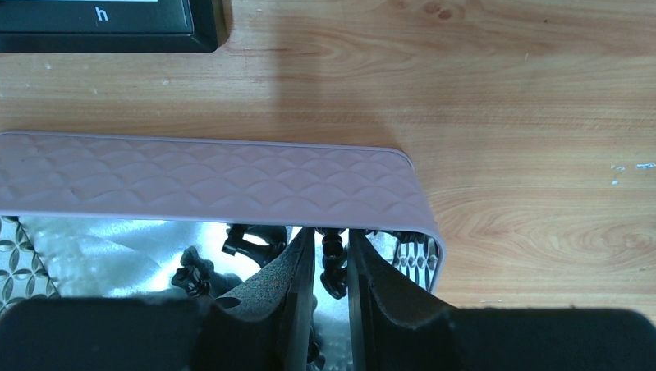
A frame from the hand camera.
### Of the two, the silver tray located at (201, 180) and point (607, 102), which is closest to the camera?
the silver tray located at (201, 180)

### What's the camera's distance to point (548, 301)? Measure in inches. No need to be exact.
about 8in

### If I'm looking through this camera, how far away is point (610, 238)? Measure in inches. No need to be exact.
about 7in

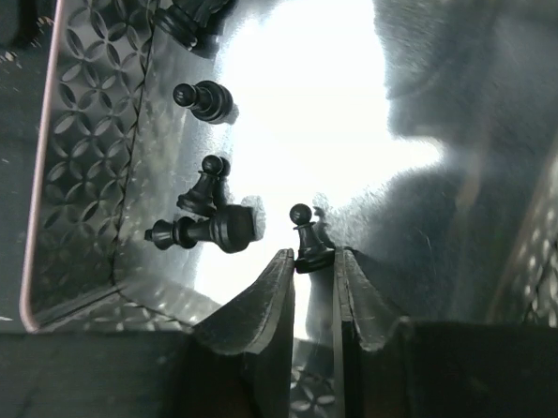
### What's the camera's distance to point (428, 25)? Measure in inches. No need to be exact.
about 5in

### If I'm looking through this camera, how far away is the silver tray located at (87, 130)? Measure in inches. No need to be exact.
about 6in

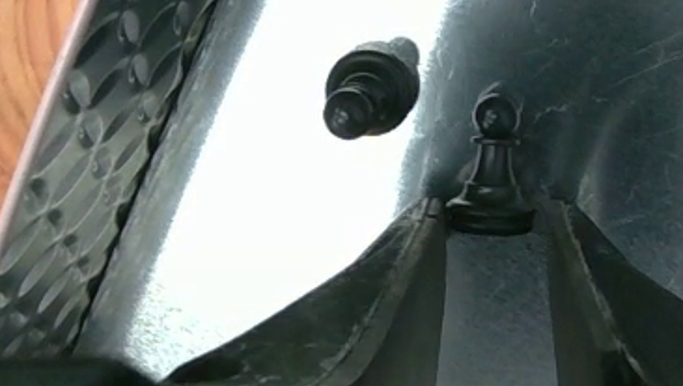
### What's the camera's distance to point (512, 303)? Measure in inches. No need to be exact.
about 6in

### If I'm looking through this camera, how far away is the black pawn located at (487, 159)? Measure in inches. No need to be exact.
about 6in

